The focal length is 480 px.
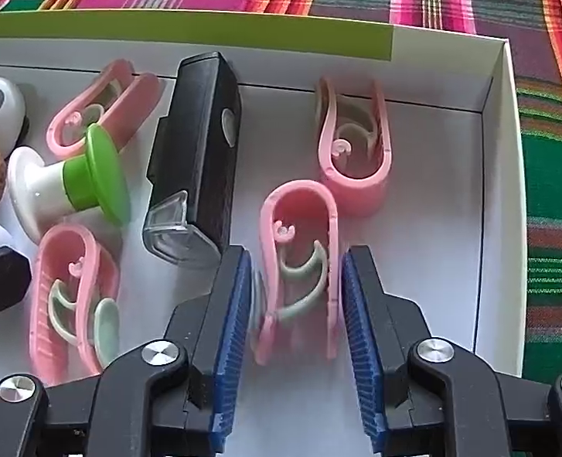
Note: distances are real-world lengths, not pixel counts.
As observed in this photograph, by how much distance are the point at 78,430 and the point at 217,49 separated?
5.29 inches

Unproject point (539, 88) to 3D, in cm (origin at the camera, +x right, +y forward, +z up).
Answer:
(10.3, 16.2, 5.2)

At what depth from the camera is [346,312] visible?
0.368 feet

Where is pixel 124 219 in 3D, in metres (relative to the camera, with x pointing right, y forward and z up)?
(-0.049, 0.145, 0.002)

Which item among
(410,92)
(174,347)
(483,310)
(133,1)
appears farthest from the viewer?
(133,1)

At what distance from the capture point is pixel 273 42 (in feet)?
0.501

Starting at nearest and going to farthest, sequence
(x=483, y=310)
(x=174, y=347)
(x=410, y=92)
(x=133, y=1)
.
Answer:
(x=174, y=347), (x=483, y=310), (x=410, y=92), (x=133, y=1)

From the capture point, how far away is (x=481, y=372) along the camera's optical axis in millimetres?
76

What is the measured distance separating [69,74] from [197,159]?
10.8cm

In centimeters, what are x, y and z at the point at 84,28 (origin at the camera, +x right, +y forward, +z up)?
(-8.0, 16.8, 7.7)

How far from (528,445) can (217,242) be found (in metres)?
0.092

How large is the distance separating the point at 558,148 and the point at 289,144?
0.321 feet

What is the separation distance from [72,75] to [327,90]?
0.119m

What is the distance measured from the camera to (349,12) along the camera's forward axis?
19.3cm

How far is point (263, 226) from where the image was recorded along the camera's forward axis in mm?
128

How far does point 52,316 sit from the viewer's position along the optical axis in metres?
0.125

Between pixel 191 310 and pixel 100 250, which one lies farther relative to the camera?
pixel 100 250

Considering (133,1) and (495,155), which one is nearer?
(495,155)

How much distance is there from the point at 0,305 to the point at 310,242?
0.316 ft

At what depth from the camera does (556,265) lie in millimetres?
130

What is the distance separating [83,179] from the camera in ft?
0.437

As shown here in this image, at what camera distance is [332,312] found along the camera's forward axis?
12.1cm
